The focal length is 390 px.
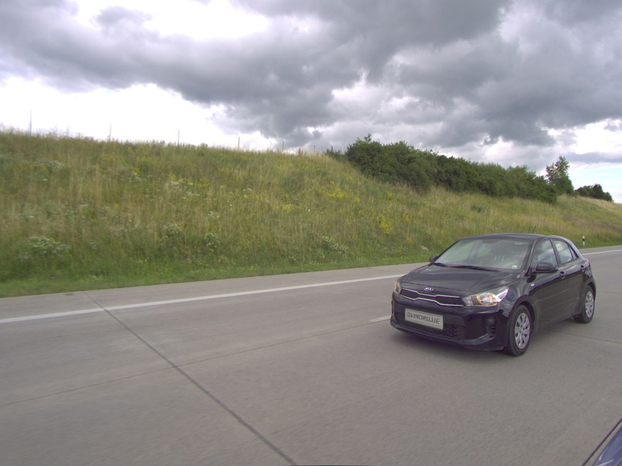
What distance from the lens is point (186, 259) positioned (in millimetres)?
14999

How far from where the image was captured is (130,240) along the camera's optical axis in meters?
14.8

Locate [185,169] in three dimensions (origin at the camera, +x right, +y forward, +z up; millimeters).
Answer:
(-7574, 23795, 3746)

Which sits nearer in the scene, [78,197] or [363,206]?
[78,197]

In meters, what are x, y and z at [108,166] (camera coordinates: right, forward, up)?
(-10.63, 20.86, 3.38)

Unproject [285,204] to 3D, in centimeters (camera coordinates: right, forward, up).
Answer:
(-156, 2426, 175)

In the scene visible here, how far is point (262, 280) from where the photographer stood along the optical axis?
11.3 m

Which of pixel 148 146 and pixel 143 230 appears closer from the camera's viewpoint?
pixel 143 230

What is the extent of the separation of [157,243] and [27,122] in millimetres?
11984

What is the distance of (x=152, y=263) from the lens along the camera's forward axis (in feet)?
46.4

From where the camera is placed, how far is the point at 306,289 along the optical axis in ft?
31.5

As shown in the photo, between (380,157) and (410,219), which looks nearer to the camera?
(410,219)

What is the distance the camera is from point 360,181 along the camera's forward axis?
33809mm

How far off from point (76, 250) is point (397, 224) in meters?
19.7

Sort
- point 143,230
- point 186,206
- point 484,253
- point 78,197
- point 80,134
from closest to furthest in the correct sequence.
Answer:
1. point 484,253
2. point 143,230
3. point 78,197
4. point 186,206
5. point 80,134

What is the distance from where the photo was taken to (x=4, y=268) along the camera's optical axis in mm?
11702

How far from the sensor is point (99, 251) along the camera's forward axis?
13.8 meters

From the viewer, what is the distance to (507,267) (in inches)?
198

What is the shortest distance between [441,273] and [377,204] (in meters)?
24.8

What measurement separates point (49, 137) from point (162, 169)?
570 cm

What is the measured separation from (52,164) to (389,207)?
70.0 ft

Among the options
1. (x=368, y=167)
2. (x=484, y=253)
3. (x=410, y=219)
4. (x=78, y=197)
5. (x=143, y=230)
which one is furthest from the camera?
(x=368, y=167)

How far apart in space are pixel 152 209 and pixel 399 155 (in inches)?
1195
